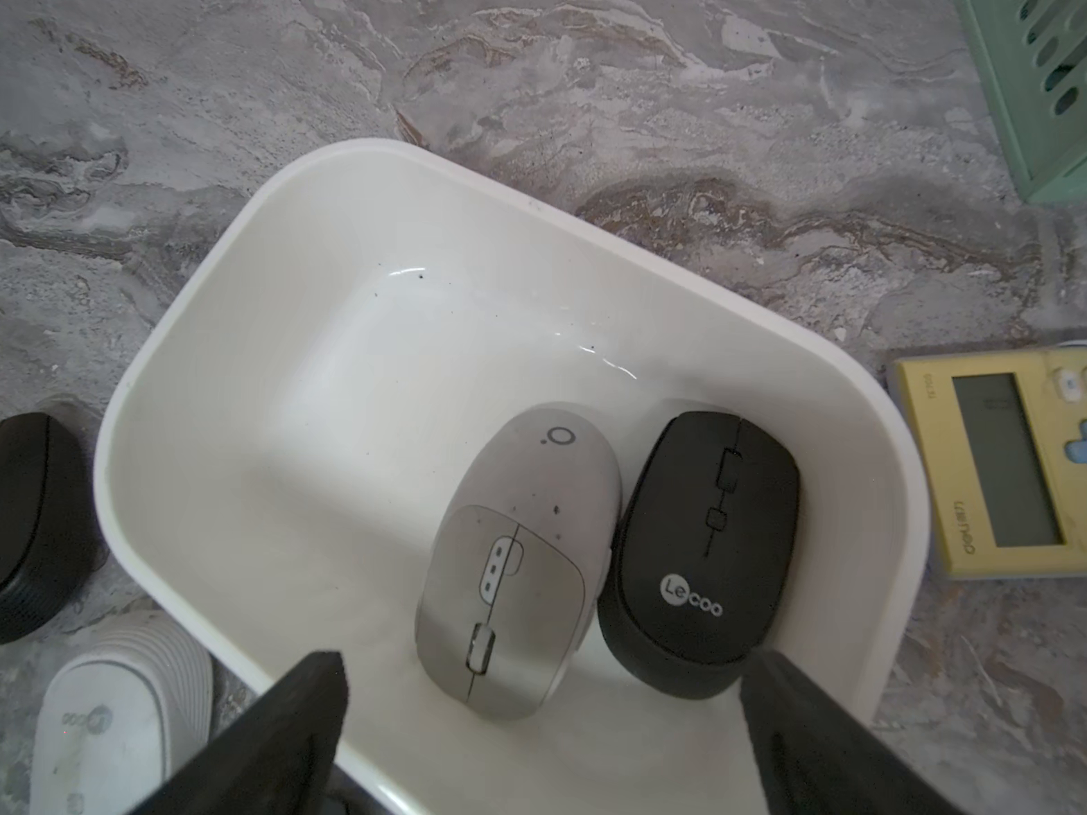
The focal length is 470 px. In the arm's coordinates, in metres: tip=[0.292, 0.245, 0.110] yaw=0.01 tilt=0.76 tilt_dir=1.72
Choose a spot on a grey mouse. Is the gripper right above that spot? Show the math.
Grey mouse: pixel (520, 562)
Going straight down, the gripper lands at: (575, 629)
Offset right in the picture ≈ -0.019 m
Offset up in the picture ≈ 0.020 m
Picture right, in the arm's axes = (cos(yaw), sin(yaw)) = (cos(0.01), sin(0.01)) = (1.000, 0.010)
Picture up, in the arm's axes = (-sin(yaw), cos(yaw)) = (-0.010, 1.000)
Move = offset right * picture right + offset up * picture up = -0.019 * (1.000, 0.010) + 0.020 * (-0.010, 1.000) = (-0.019, 0.020) m
Goal = tip + move = (0.292, 0.245) + (-0.019, 0.020) = (0.273, 0.265) m
Length of the move = sqrt((-0.019)^2 + 0.020^2) = 0.028 m
Lined up (within 0.02 m)? 0.028 >= 0.02, so no
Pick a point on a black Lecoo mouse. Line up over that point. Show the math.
Black Lecoo mouse: pixel (701, 556)
Going straight down, the gripper lands at: (575, 629)
Offset right in the picture ≈ 0.044 m
Offset up in the picture ≈ 0.023 m
Picture right, in the arm's axes = (cos(yaw), sin(yaw)) = (cos(0.01), sin(0.01)) = (1.000, 0.010)
Picture up, in the arm's axes = (-sin(yaw), cos(yaw)) = (-0.010, 1.000)
Move = offset right * picture right + offset up * picture up = 0.044 * (1.000, 0.010) + 0.023 * (-0.010, 1.000) = (0.044, 0.023) m
Goal = tip + move = (0.292, 0.245) + (0.044, 0.023) = (0.336, 0.268) m
Length of the move = sqrt(0.044^2 + 0.023^2) = 0.050 m
Lined up before moving (within 0.02 m)? 0.050 >= 0.02, so no
